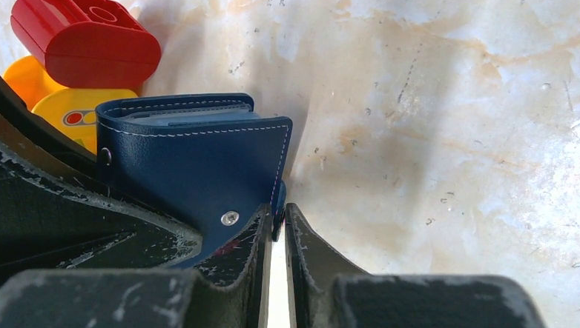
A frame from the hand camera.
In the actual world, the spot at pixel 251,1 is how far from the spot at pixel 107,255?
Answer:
About 13 cm apart.
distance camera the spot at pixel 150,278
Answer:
I'd estimate 3 cm.
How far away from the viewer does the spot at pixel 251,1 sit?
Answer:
Approximately 16 cm.
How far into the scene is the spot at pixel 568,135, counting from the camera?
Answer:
Somewhere near 11 cm.
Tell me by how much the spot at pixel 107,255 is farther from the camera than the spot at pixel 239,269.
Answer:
Approximately 4 cm.
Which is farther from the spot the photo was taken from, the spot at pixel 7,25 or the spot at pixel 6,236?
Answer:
It would be the spot at pixel 7,25.
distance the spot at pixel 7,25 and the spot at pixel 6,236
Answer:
Approximately 28 cm.
